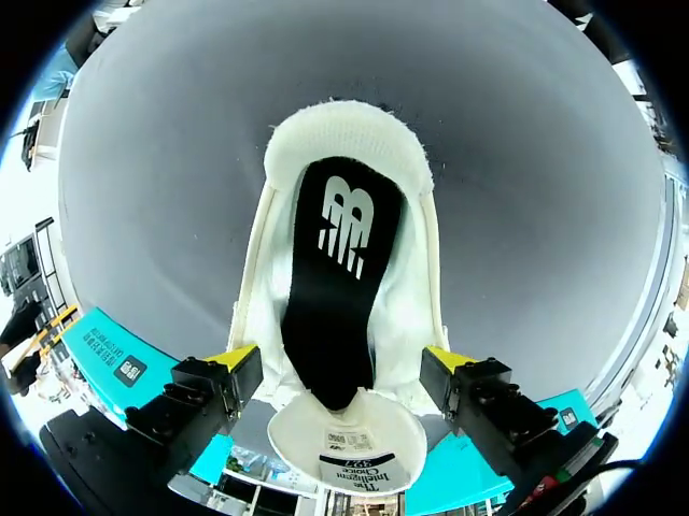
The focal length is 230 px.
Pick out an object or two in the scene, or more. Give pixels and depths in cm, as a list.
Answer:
- black strip (339, 258): 13.7 cm

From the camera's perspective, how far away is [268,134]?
149 millimetres

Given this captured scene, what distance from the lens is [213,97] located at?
13.6 cm

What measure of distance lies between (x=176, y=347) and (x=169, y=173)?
0.25 metres

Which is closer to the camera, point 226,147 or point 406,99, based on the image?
point 406,99

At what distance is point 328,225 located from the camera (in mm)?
130

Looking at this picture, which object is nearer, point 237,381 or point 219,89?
point 237,381

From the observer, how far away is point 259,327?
107 mm

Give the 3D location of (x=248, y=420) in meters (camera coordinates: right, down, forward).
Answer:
(-0.169, 0.282, 0.310)

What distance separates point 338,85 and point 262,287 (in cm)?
15.0

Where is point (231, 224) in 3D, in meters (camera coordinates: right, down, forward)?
(-0.095, -0.034, 0.178)

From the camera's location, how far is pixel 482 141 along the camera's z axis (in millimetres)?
133

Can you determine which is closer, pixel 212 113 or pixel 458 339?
pixel 212 113

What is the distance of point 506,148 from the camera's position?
0.432ft

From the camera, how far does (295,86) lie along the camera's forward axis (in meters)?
0.13

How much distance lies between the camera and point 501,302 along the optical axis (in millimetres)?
181

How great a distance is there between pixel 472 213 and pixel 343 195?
4.21 inches

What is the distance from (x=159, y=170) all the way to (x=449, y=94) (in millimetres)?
275
